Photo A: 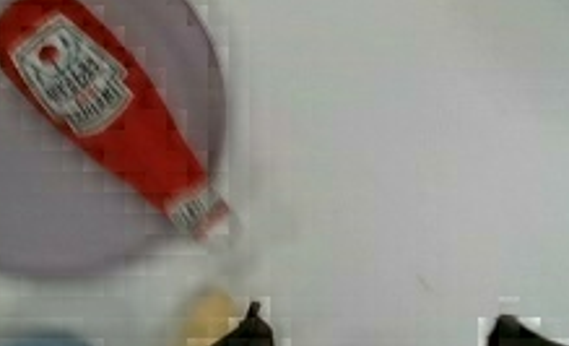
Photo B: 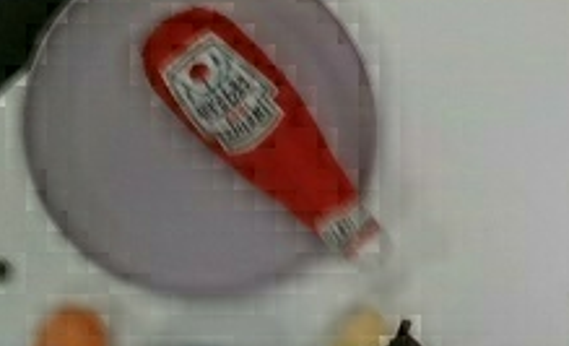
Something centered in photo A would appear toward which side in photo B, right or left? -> right
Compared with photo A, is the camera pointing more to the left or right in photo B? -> left
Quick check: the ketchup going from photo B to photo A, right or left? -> left
